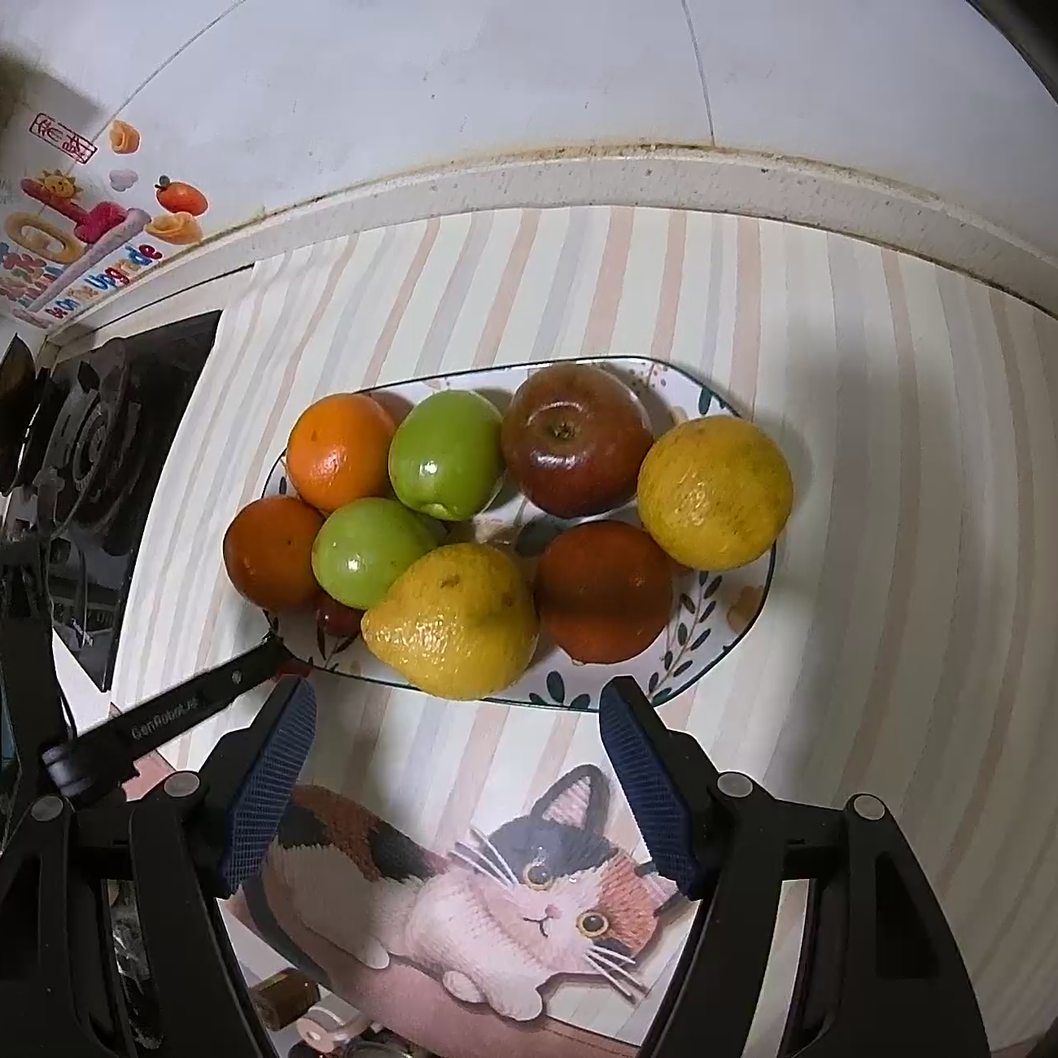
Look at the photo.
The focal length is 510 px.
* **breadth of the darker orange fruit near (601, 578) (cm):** 5.0
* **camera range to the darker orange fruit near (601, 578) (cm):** 16.8
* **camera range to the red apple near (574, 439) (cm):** 17.7
